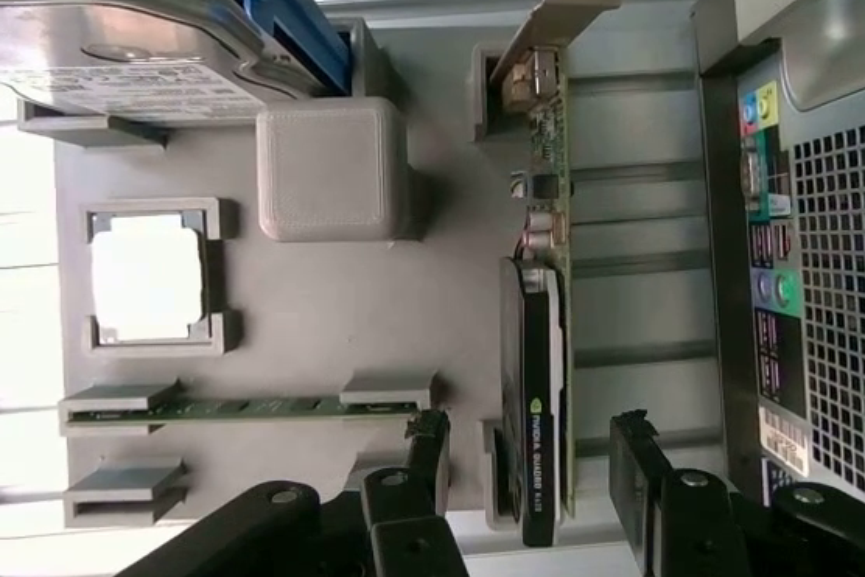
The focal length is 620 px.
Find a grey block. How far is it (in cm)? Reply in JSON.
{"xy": [330, 168], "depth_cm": 12.2}
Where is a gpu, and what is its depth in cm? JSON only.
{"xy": [537, 378], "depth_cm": 18.8}
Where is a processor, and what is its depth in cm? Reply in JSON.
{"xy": [150, 271], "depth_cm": 24.5}
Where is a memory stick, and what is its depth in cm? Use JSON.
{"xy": [235, 408], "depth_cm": 24.9}
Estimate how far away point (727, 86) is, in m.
0.25
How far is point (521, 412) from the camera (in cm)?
19.0
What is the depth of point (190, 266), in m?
0.25
